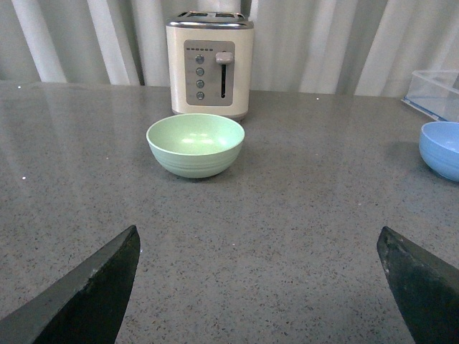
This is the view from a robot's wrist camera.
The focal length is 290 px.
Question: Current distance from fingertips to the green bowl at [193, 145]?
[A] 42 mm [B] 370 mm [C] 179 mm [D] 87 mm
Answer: B

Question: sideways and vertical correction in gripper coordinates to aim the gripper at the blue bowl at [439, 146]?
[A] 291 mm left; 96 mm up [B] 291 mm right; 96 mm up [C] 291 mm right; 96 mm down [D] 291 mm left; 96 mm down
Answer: C

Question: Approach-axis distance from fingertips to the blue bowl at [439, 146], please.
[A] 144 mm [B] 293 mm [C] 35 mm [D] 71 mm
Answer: B

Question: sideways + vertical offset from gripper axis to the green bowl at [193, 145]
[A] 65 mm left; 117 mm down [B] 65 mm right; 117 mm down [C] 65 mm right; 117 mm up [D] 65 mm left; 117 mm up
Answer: A

